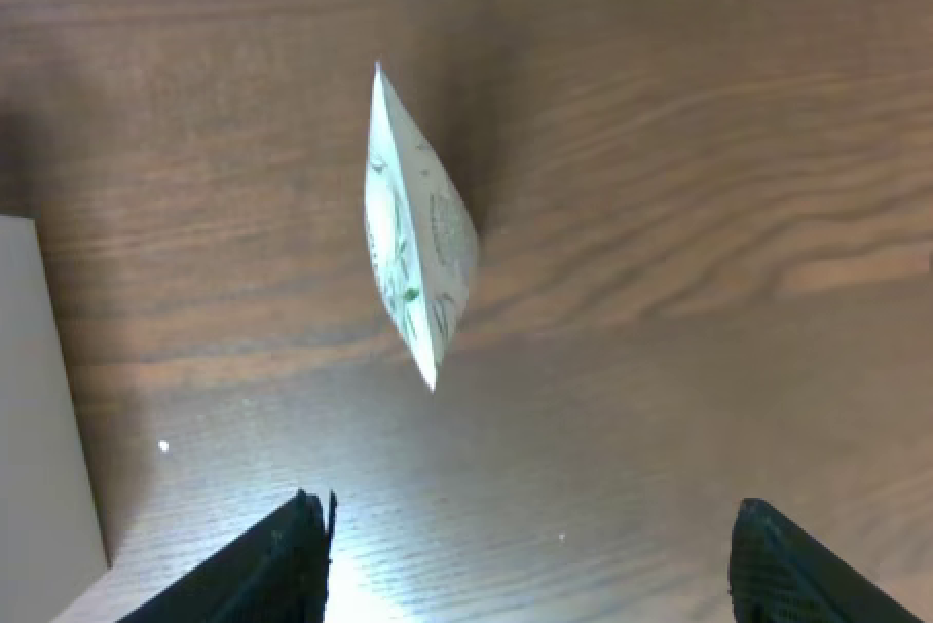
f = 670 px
Query: How far is the box at (11, 500) from me, looking through this camera?
Result: 11.0 inches.
Query: In order to align with the box at (11, 500), should the arm translate left or right?
Result: Left.
